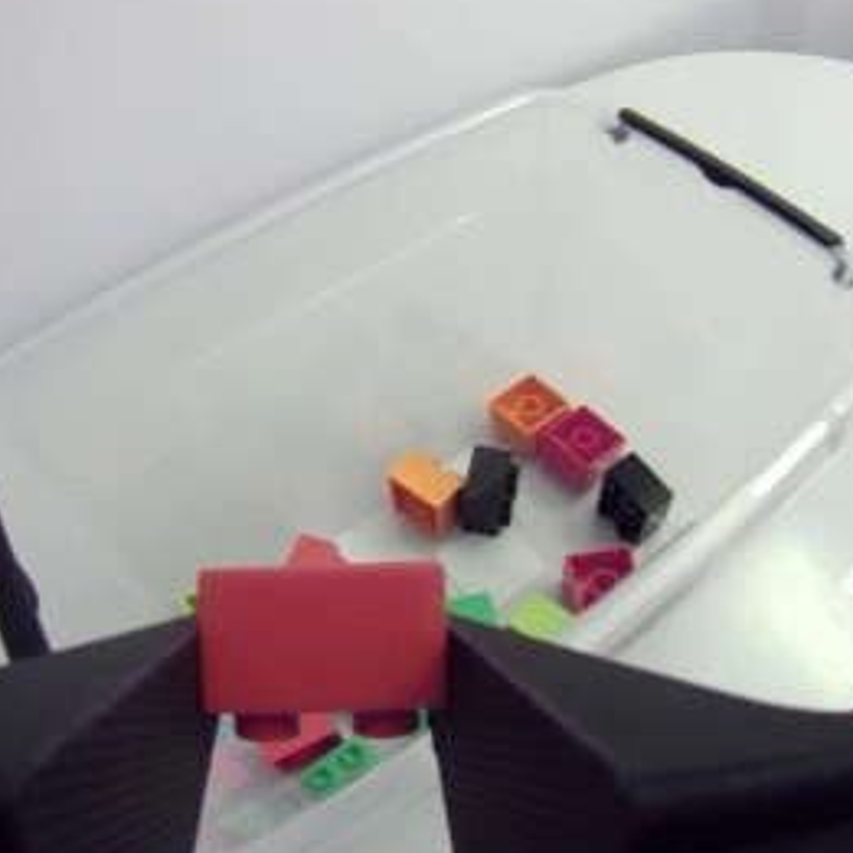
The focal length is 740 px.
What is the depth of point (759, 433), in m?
0.271
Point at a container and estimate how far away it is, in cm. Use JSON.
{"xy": [795, 390], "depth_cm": 24.4}
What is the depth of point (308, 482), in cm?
34.2
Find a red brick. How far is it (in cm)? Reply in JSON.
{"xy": [325, 635], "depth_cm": 9.6}
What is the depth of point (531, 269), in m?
0.339
